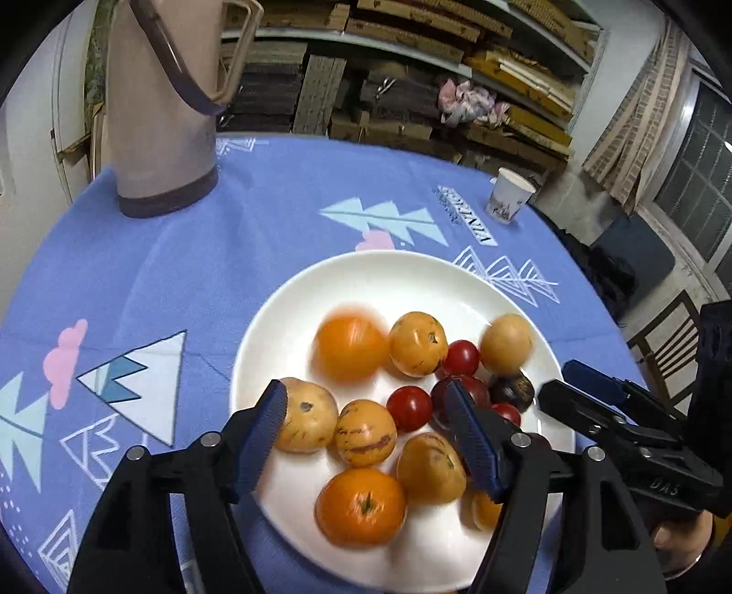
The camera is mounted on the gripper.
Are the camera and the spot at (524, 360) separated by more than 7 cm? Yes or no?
yes
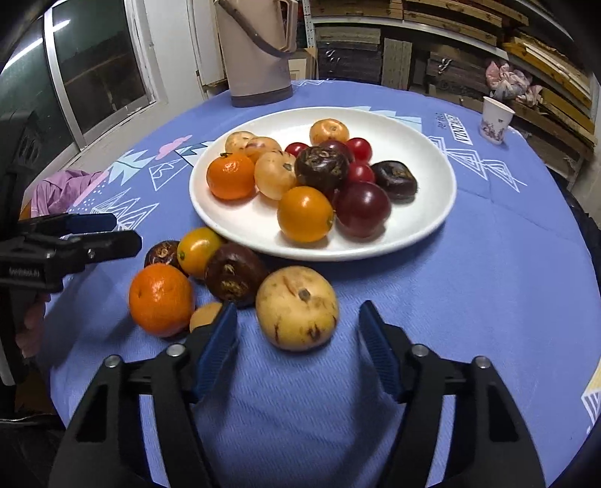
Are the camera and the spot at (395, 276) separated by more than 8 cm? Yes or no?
yes
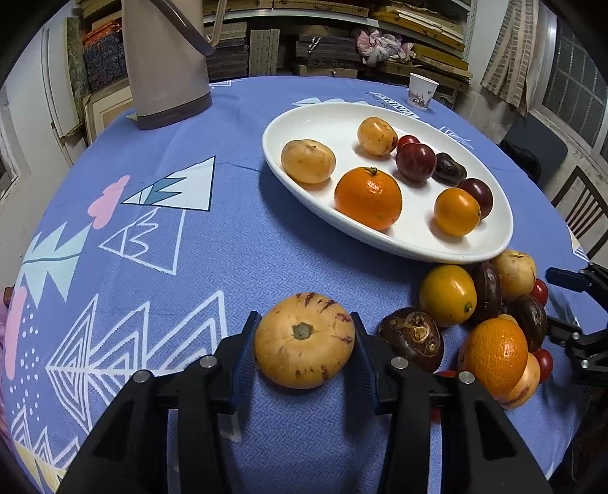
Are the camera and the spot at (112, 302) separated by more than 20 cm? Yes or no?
no
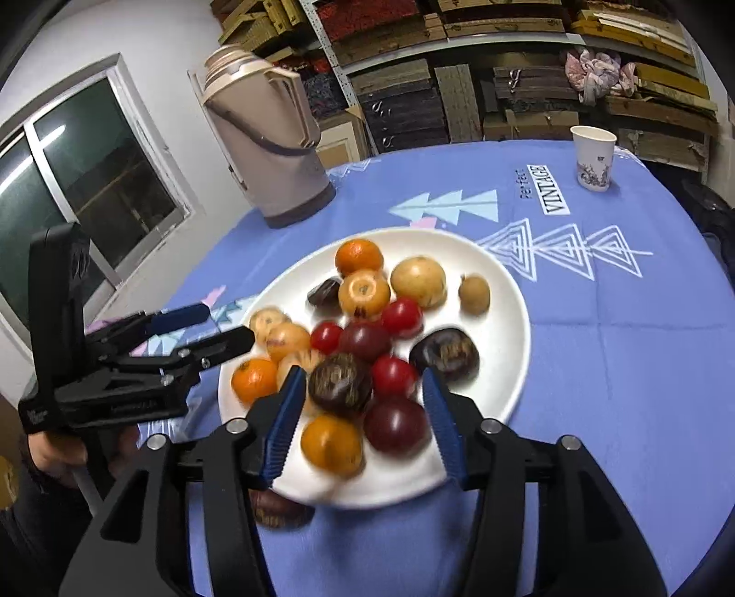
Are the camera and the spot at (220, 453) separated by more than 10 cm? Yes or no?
no
